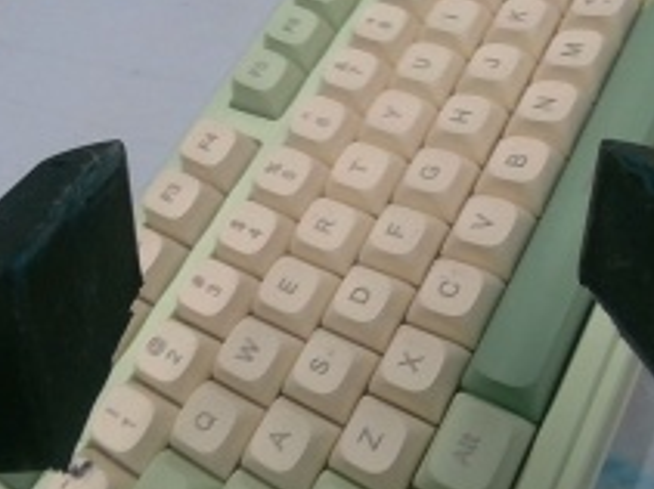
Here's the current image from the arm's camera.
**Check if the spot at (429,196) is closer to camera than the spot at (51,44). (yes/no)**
yes

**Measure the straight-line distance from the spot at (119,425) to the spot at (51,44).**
24 cm

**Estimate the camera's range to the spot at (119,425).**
16 cm

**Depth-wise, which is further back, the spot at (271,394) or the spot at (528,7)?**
the spot at (528,7)

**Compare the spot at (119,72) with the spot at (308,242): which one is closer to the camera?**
the spot at (308,242)

